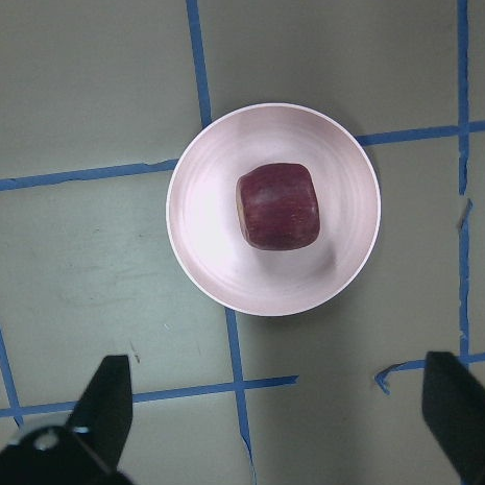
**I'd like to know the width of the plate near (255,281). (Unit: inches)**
7.6 inches

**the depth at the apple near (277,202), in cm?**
38.0 centimetres

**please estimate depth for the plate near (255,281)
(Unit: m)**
0.472 metres

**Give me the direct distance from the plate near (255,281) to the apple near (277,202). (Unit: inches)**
4.5 inches

